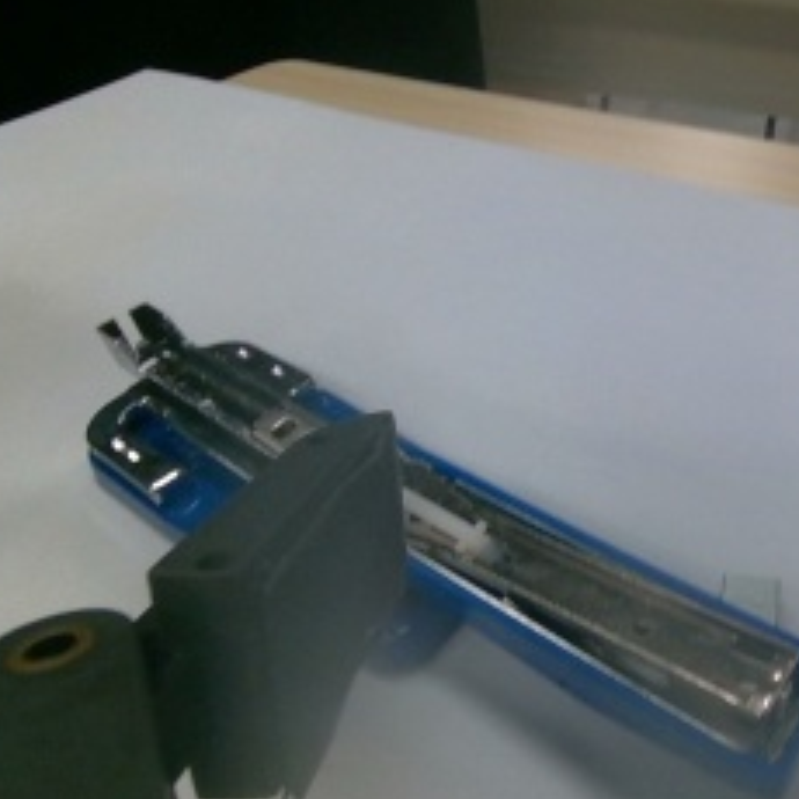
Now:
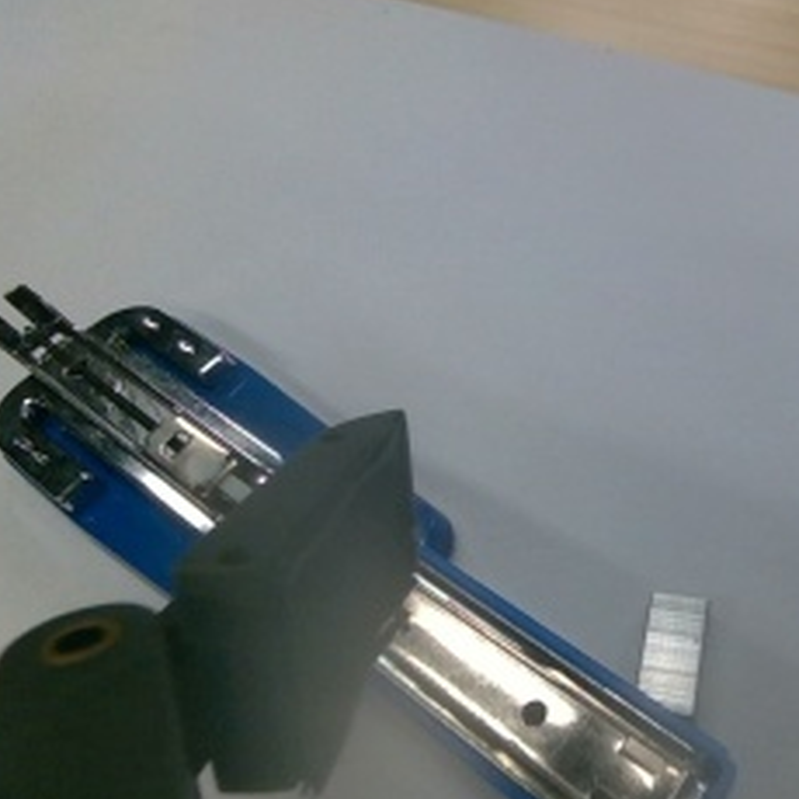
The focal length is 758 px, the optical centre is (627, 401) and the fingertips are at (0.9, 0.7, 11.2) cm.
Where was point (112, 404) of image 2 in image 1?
[218, 407]
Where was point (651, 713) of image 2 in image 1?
[746, 620]
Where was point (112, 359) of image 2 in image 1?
[219, 371]
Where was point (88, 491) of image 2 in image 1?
[179, 485]
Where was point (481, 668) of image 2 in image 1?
[589, 591]
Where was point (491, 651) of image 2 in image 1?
[596, 578]
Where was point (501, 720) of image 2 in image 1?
[613, 631]
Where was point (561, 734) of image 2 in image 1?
[667, 640]
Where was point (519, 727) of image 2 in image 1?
[630, 635]
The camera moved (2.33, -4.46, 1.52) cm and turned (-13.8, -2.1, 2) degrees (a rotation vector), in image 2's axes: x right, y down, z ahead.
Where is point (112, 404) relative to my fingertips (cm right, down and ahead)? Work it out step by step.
Match in image 1: (218, 407)
Lens distortion: small
With the camera's turn undone = (218, 407) rotated by (13.8, 2.1, -2) degrees = (241, 237)
Parallax in y = 237 - 404 = -167 px
Pixels from centre = 237 - 401 = -164 px
Depth = (focal length * move down - pixels from centre * move ahead) / parallax = (758 * (-4.46) - (-164) * 1.52) / (-167) = (-3380.68 - (-249.28)) / (-167) = -3131.4 / (-167) = 18.8 cm
Right of the camera = (x - centre x) * depth / focal length = (112 - 627) * 18.8 / 758 = -12.8 cm
Down from the camera = (y - centre y) * depth / focal length = (404 - 401) * 18.8 / 758 = 0.1 cm
From the fingertips = (right, down, depth) - fingertips = (-12.8, 0.1, 18.8) - (0.9, 0.7, 11.2) = (-13.7, -0.6, 7.6) cm
Between the fingers? no
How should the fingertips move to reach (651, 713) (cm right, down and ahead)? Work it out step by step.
Match in image 1: (746, 620)
Lens distortion: small
With the camera's turn undone = (746, 620) rotated by (13.8, 2.1, -2) degrees = (774, 428)
Parallax in y = 428 - 713 = -285 px
Pixels from centre = 428 - 401 = 27 px
Depth = (focal length * move down - pixels from centre * move ahead) / parallax = (758 * (-4.46) - 27 * 1.52) / (-285) = (-3380.68 - 41.04) / (-285) = -3421.72 / (-285) = 12.0 cm
Right of the camera = (x - centre x) * depth / focal length = (651 - 627) * 12.0 / 758 = 0.4 cm
Down from the camera = (y - centre y) * depth / focal length = (713 - 401) * 12.0 / 758 = 4.9 cm
From the fingertips = (right, down, depth) - fingertips = (0.4, 4.9, 12.0) - (0.9, 0.7, 11.2) = (-0.5, 4.2, 0.8) cm
Between the fingers? no
